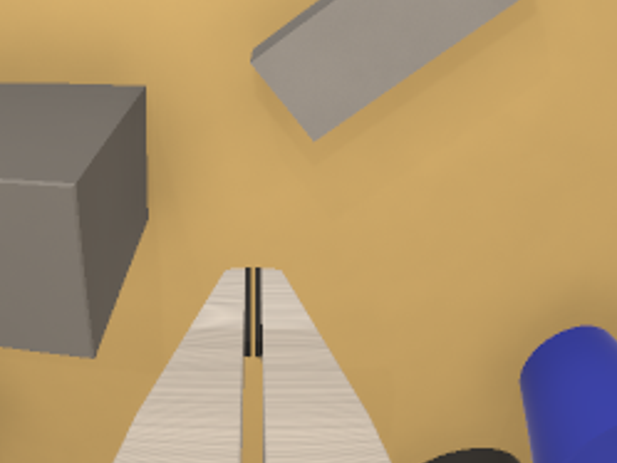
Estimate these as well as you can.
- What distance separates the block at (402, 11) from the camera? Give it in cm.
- 19.8cm
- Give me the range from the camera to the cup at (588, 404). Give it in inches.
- 9.8in
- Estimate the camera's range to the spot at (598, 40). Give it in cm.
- 22.7cm
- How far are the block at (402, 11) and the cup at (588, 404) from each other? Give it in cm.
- 18.8cm
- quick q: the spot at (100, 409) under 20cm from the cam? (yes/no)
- no
